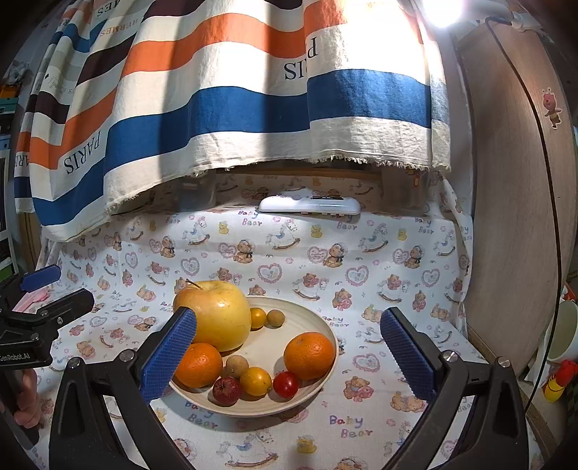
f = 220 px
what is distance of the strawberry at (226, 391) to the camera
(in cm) Estimated at 15.4cm.
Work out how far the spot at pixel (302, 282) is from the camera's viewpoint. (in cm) Close to 33.0cm.
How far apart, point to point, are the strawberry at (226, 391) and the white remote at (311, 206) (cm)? My estimate is 23.9cm.
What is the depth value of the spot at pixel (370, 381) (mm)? Looks like 188mm.
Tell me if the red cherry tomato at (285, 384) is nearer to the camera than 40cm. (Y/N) Y
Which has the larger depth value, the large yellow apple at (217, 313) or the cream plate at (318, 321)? The cream plate, by depth.
